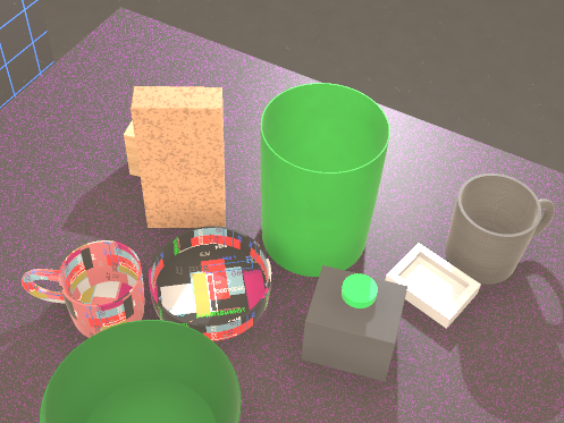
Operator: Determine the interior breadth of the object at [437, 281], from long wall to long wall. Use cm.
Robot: 4
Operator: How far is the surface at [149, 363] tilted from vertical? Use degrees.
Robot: 21
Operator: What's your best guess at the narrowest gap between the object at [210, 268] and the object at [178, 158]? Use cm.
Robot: 2
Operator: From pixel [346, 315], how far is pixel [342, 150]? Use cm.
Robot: 19
